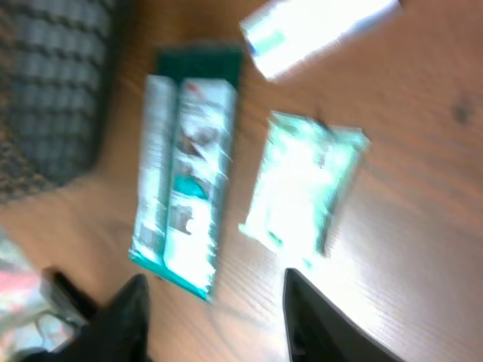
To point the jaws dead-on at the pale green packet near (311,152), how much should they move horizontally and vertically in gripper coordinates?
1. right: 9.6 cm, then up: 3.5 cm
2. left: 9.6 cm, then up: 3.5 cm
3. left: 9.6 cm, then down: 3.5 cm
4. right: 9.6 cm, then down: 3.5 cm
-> 4. right: 9.6 cm, then down: 3.5 cm
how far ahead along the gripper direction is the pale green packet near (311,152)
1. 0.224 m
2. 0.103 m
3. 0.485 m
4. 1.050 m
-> 1. 0.224 m
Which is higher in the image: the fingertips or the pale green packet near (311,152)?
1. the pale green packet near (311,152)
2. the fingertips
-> 1. the pale green packet near (311,152)
